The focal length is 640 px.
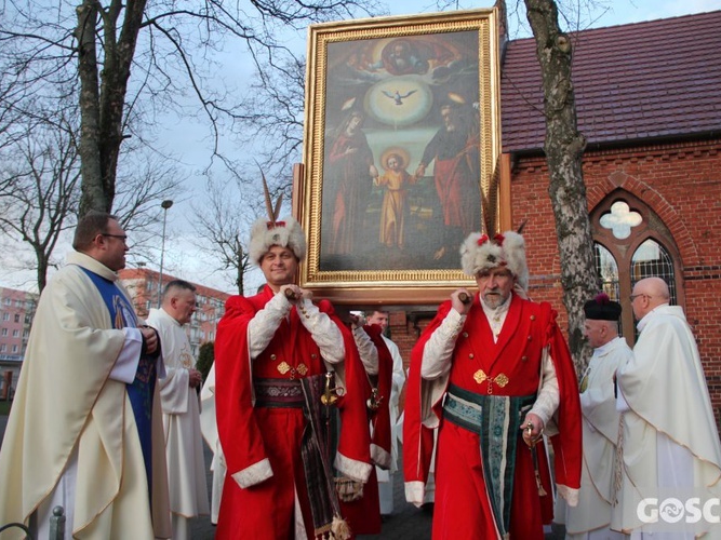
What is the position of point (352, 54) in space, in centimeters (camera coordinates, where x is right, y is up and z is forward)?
(-6, 180, 535)

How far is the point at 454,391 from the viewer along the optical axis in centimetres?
411

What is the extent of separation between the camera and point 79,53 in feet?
23.9

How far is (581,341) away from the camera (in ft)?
21.6

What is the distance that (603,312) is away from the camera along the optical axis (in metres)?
6.30

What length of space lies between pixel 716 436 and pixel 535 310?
1990 mm

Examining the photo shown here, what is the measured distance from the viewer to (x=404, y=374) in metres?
9.11

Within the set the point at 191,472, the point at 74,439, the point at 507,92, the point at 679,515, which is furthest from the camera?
the point at 507,92

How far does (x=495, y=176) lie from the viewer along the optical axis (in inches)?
184

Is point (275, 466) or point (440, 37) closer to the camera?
point (275, 466)

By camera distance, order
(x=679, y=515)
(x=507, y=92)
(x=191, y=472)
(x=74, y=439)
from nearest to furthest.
(x=74, y=439) < (x=679, y=515) < (x=191, y=472) < (x=507, y=92)

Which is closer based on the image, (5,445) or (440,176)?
(5,445)

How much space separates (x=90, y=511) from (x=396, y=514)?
17.9ft

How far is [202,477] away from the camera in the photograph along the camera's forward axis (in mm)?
6399

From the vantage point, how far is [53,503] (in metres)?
3.74

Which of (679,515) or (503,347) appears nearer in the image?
(503,347)

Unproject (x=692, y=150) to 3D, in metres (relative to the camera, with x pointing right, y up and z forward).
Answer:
(6.70, 2.41, 12.82)

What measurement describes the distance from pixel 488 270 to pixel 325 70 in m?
2.37

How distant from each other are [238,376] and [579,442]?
2161 millimetres

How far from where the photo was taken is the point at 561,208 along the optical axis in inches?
265

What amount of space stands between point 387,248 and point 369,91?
135 cm

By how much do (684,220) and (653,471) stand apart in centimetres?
915

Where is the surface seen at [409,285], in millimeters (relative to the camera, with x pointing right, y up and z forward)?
(361, -116, 4740)
